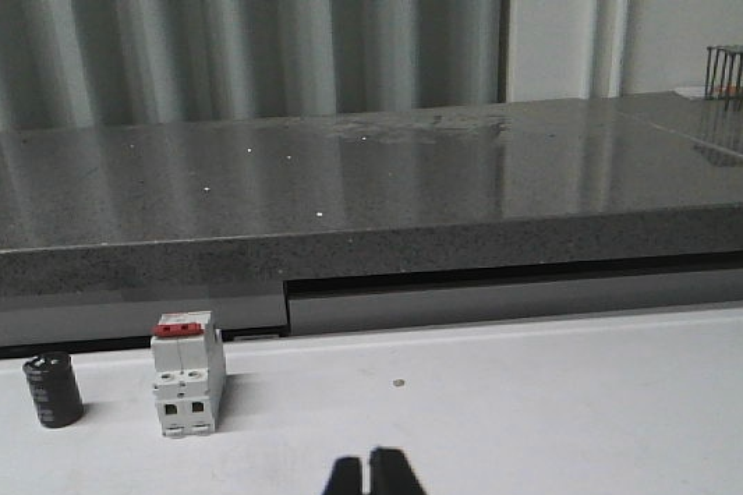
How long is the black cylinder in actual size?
about 5.4 centimeters
